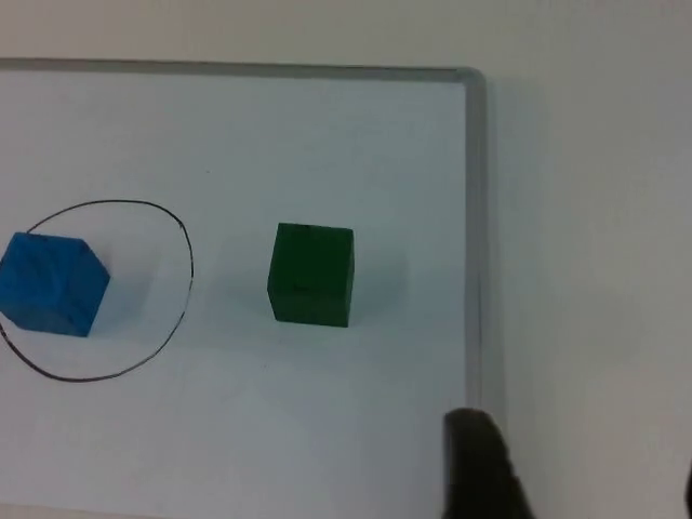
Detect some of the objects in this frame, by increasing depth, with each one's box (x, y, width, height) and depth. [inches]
green cube: [268, 223, 87, 105], 16.0 in
blue cube: [0, 232, 110, 104], 16.3 in
whiteboard: [0, 65, 485, 454], 16.5 in

